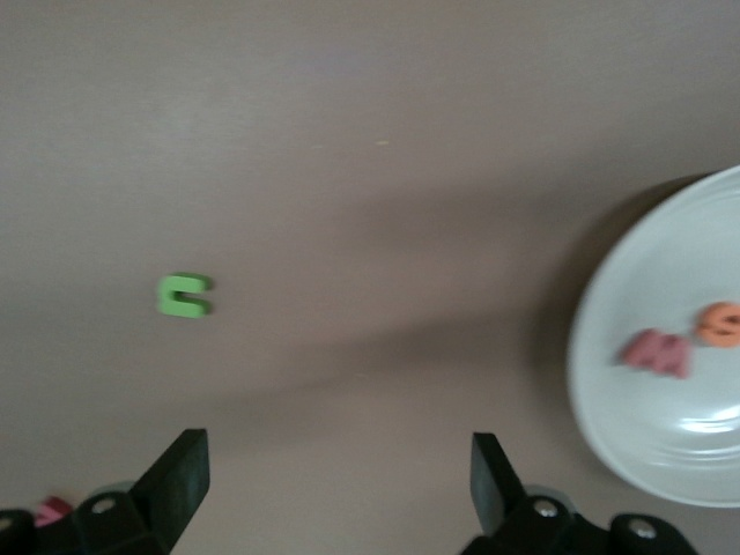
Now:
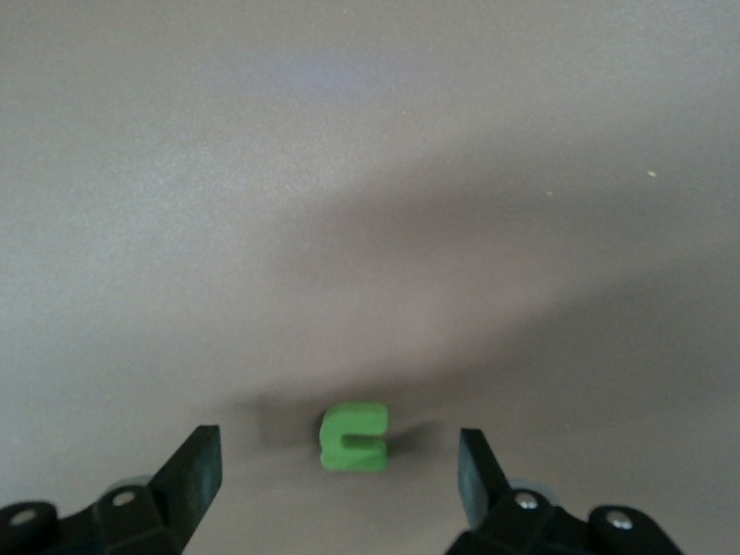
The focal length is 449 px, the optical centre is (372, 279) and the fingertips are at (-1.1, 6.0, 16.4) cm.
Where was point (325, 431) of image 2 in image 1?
[161, 288]
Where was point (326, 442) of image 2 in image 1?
[162, 294]
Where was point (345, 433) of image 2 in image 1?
[174, 290]
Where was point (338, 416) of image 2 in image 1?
[171, 279]
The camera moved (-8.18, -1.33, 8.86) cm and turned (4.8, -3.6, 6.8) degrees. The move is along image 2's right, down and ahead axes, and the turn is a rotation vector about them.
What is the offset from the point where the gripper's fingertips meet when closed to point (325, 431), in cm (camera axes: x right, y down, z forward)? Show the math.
Same point in image 1: (161, 288)
Lens distortion: small
Without the rotation = (161, 288) rotated by (-4.8, 3.6, -6.8) degrees = (198, 348)
Disparity in x = 198 − 325 = -127 px
Pixels from centre = 198 − 372 = -174 px
Depth = (focal length × move right − pixels from centre × move ahead) / disparity = (449 × (-8.18) − (-174) × 8.86) / (-127) = (-3672.82 − (-1541.64)) / (-127) = -2131.18 / (-127) = 16.8 cm
Right of the camera = (x − centre x) × depth / focal length = (325 − 372) × 16.8 / 449 = -1.8 cm
Down from the camera = (y − centre y) × depth / focal length = (431 − 279) × 16.8 / 449 = 5.7 cm
From the fingertips = (right, down, depth) − fingertips = (-1.8, 5.7, 16.8) − (-1.1, 6.0, 16.4) = (-0.7, -0.3, 0.4) cm
Is that point where the fingertips would close? yes
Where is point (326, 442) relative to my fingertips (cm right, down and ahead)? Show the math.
Same point in image 1: (162, 294)
Lens distortion: small
Without the rotation = (162, 294) rotated by (-4.8, 3.6, -6.8) degrees = (199, 354)
Disparity in x = 199 − 326 = -127 px
Pixels from centre = 199 − 372 = -173 px
Depth = (focal length × move right − pixels from centre × move ahead) / disparity = (449 × (-8.18) − (-173) × 8.86) / (-127) = (-3672.82 − (-1532.78)) / (-127) = -2140.04 / (-127) = 16.9 cm
Right of the camera = (x − centre x) × depth / focal length = (326 − 372) × 16.9 / 449 = -1.7 cm
Down from the camera = (y − centre y) × depth / focal length = (442 − 279) × 16.9 / 449 = 6.1 cm
From the fingertips = (right, down, depth) − fingertips = (-1.7, 6.1, 16.9) − (-1.1, 6.0, 16.4) = (-0.6, 0.1, 0.5) cm
Is that point where the fingertips would close? maybe
